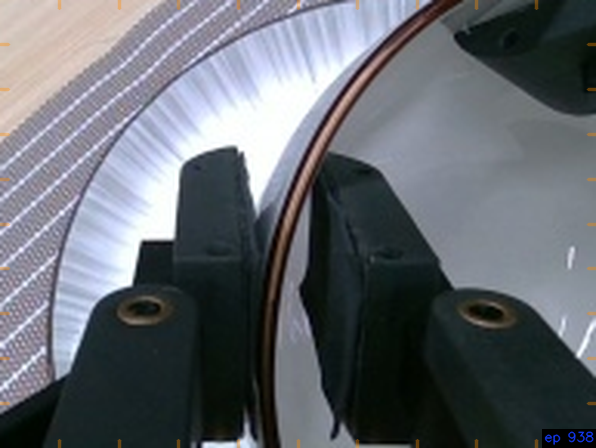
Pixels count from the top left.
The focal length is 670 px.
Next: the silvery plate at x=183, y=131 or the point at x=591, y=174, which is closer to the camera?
point at x=591, y=174
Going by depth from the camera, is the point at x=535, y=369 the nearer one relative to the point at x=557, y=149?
yes
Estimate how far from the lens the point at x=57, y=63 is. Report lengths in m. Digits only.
0.275
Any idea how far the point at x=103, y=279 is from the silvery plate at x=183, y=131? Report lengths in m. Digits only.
0.055
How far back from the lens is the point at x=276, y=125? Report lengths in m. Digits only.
0.224
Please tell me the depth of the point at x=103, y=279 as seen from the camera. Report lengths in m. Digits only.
0.196
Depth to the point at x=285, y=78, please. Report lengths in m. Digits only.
0.223
